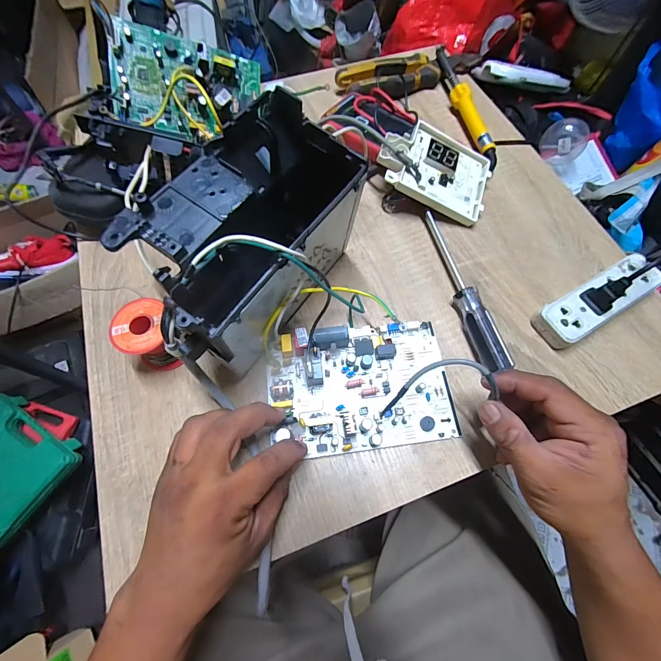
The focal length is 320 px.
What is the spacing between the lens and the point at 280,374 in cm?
31.4

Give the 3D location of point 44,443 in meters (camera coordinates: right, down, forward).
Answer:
(-0.624, 0.246, 0.704)

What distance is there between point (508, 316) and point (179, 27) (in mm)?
1102

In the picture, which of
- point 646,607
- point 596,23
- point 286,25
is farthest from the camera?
point 286,25

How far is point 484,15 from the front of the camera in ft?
2.648

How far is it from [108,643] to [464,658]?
1.082 ft

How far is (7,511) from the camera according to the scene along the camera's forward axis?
0.636 m

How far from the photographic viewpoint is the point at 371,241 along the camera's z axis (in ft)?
1.258

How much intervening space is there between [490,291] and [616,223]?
52.2cm

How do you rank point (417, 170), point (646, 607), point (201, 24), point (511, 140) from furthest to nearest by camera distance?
point (201, 24) → point (511, 140) → point (417, 170) → point (646, 607)

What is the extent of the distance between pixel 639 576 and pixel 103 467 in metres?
0.429

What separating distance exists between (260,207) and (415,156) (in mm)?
216

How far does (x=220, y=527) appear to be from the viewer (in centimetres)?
20.4

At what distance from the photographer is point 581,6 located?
0.707m

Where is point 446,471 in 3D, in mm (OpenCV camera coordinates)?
(103, 125, 287)

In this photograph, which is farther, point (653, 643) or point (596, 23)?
point (596, 23)

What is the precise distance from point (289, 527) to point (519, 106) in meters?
1.118

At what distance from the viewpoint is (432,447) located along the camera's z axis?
0.970ft

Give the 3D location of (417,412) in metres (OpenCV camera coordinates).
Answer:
(0.082, 0.077, 0.304)

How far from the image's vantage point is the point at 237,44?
1.429 m

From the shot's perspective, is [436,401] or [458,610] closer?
[436,401]

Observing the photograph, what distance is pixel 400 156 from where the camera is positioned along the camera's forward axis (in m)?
0.361

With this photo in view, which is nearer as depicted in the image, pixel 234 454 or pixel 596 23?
pixel 234 454
